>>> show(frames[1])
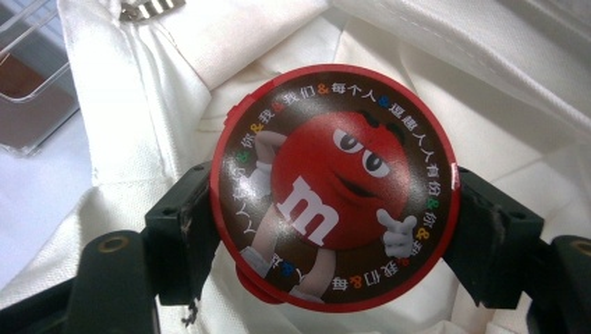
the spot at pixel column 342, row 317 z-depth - 19.3 centimetres
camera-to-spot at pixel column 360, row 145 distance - 8.2 centimetres
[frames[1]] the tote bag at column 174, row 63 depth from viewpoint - 16.7 centimetres
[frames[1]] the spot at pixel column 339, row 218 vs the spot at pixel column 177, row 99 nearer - the spot at pixel column 339, row 218
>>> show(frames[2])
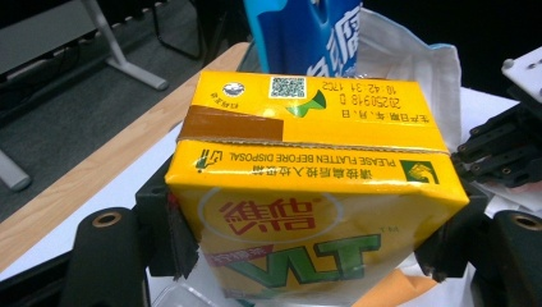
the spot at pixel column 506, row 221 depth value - 6.3 centimetres
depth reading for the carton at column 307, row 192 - 6.4 centimetres
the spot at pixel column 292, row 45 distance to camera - 14.8 centimetres
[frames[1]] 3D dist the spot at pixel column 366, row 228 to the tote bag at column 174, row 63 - 14.3 centimetres
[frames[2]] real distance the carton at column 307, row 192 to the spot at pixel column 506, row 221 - 4.6 centimetres
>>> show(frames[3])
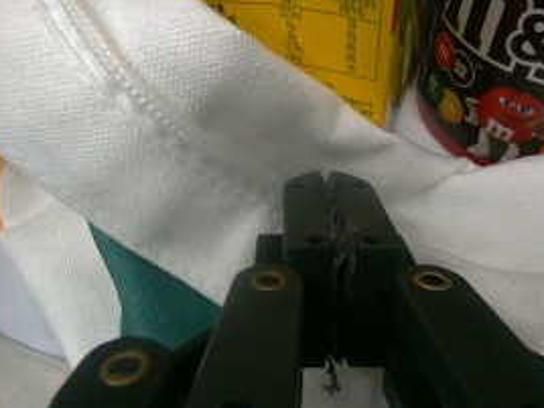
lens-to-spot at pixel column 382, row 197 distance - 10.1 centimetres
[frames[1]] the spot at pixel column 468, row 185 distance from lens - 8.1 centimetres
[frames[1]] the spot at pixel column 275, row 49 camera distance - 20.1 centimetres
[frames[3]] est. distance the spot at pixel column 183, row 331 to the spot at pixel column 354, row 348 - 3.7 centimetres
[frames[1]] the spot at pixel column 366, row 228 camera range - 8.0 centimetres
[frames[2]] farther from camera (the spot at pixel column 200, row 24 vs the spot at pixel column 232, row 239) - the spot at pixel column 200, row 24
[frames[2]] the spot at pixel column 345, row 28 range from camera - 22.8 centimetres
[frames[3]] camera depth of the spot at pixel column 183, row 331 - 9.4 centimetres
